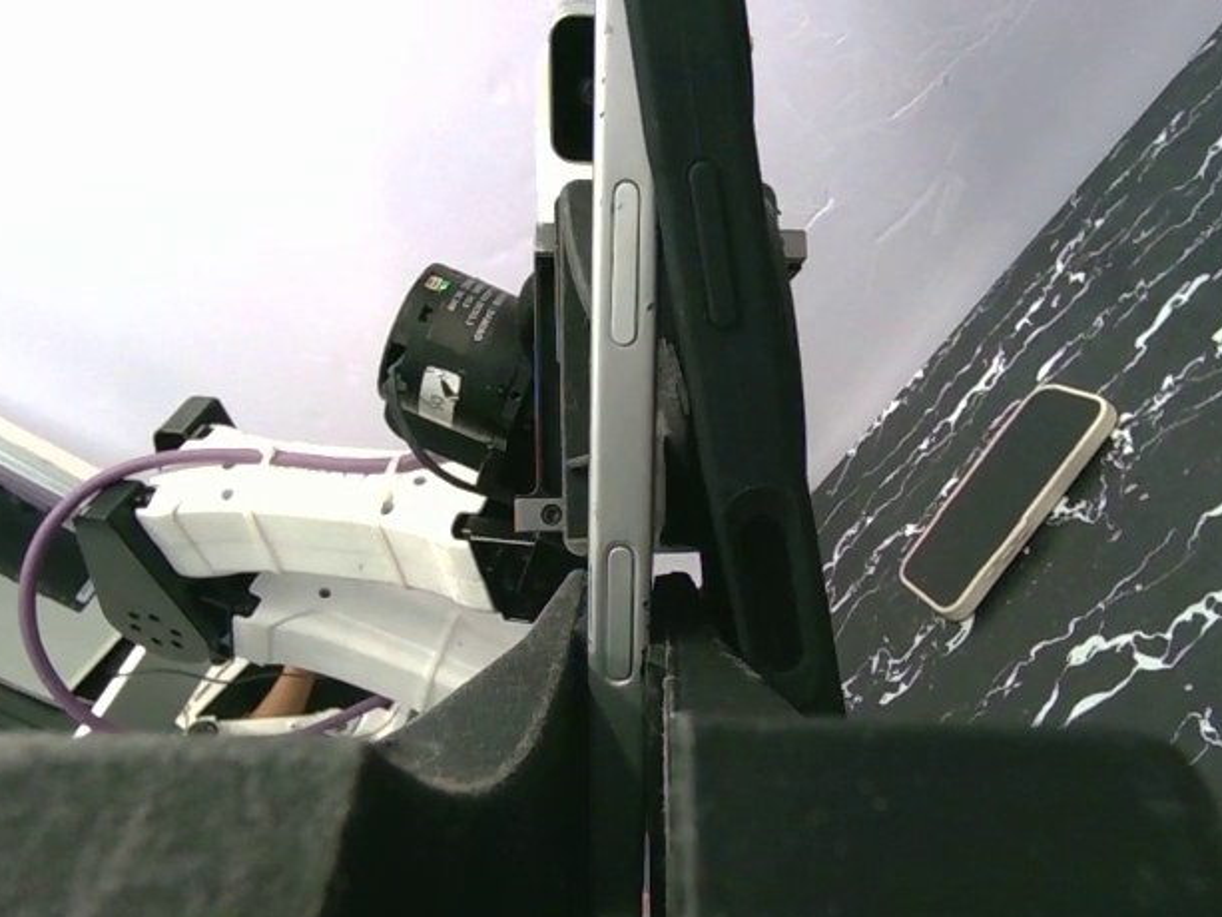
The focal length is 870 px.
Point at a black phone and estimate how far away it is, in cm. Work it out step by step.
Position in the image: (1055, 429)
Edges: (925, 599), (1085, 393)
Span in pixels = √((1085 − 925)² + (599 − 393)²) = 261 px
True span ≈ 15.2 cm
Depth = focal length × true span ÷ span in pixels = 870 × 15.2 ÷ 261 = 50.7 cm
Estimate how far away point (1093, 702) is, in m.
0.384
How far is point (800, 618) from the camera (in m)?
0.110
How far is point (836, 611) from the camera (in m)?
0.613
